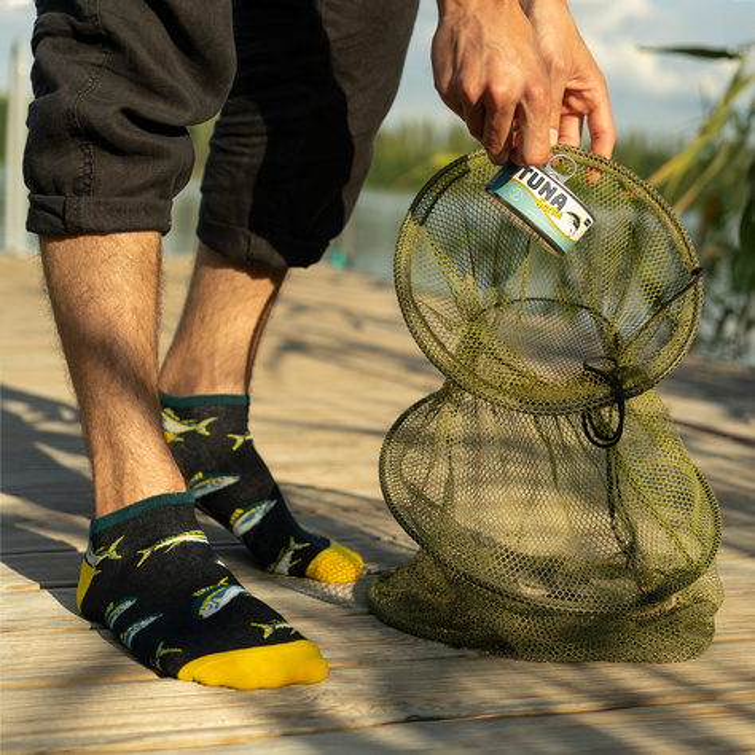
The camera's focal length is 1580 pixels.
I'm wondering whether the green fishing net is less wide than 20cm.
=> Nope.
Length of the sock with fish print @ (185, 602)? Tell me briefly.
=> It's about 27cm long.
Looking at the picture, what's the actual width of the net cord loop? Tell me briefly.
=> My estimate is 4cm.
Looking at this photo, what's the depth of the sock with fish print @ (185, 602)? Tell me briefly.
=> 156cm.
Before I go further, how long is the green fishing net? Tell me briefly.
=> About 55cm.
What's the depth of the rolled shorts cuff @ (97, 214) in this frame? Tell me briefly.
=> Approximately 158cm.
Do you think the rolled shorts cuff @ (97, 214) or the net cord loop is bigger in real life? Tell me briefly.
=> The rolled shorts cuff is the bigger object.
Could you tell me how long the teal sock cuff @ (139, 510) is in the real world? Tell me briefly.
=> Best guess, 11cm.
